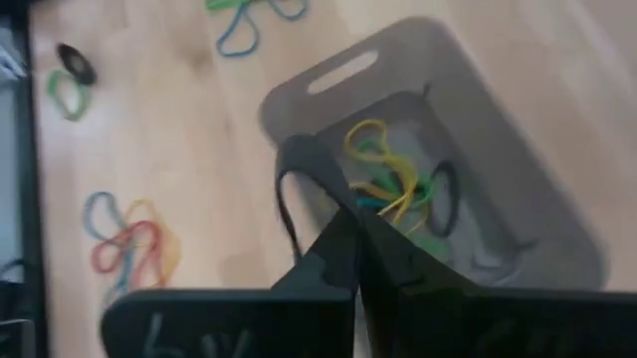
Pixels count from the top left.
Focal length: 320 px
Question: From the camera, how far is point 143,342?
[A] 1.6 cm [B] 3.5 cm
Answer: [B] 3.5 cm

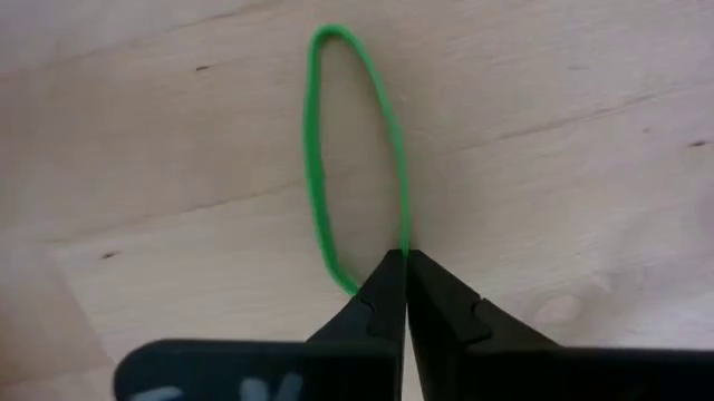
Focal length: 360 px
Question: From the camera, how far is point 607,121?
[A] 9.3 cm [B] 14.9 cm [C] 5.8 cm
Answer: [A] 9.3 cm

